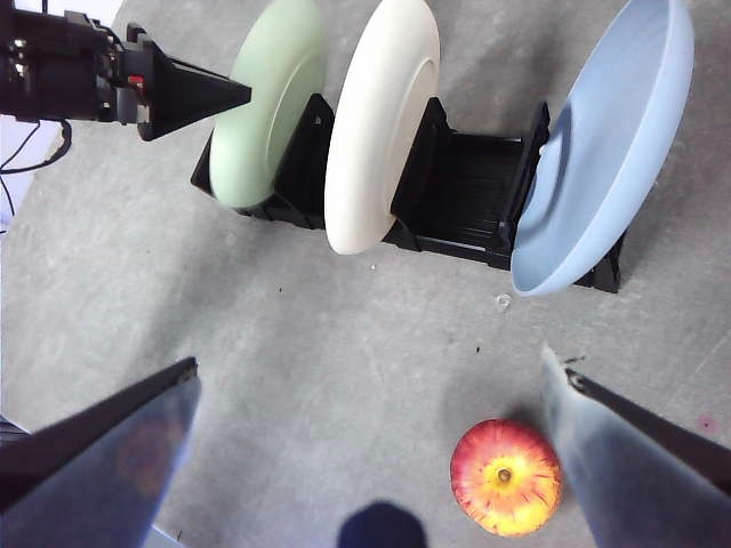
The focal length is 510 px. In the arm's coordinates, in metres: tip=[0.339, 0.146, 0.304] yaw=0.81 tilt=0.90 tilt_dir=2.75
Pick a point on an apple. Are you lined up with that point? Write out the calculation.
Apple: at (506, 468)
Going straight down, the gripper lands at: (522, 458)
Gap right in the image ≈ -0.011 m
Gap up in the image ≈ -0.005 m
Image right, in the arm's axes = (cos(yaw), sin(yaw)) = (cos(0.81), sin(0.81)) = (0.689, 0.724)
Image up, in the arm's axes = (-sin(yaw), cos(yaw)) = (-0.724, 0.689)
Move = gap right × image right + gap up × image up = -0.011 × (0.689, 0.724) + (-0.005) × (-0.724, 0.689) = (-0.004, -0.011) m
Target = tip + move = (0.339, 0.146) + (-0.004, -0.011) = (0.335, 0.135) m
Length of the move = √((-0.004)² + (-0.011)²) = 0.012 m
Lined up (within 0.02 m)? 0.012 < 0.02, so yes
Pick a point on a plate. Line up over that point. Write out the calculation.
Plate: at (390, 88)
Going straight down, the gripper lands at: (522, 458)
Gap right in the image ≈ -0.035 m
Gap up in the image ≈ 0.202 m
Image right, in the arm's axes = (cos(yaw), sin(yaw)) = (cos(0.81), sin(0.81)) = (0.689, 0.724)
Image up, in the arm's axes = (-sin(yaw), cos(yaw)) = (-0.724, 0.689)
Move = gap right × image right + gap up × image up = -0.035 × (0.689, 0.724) + 0.202 × (-0.724, 0.689) = (-0.170, 0.114) m
Target = tip + move = (0.339, 0.146) + (-0.170, 0.114) = (0.169, 0.260) m
Length of the move = √((-0.170)² + 0.114²) = 0.205 m
Lined up already (within 0.02 m)? 0.205 ≥ 0.02, so no
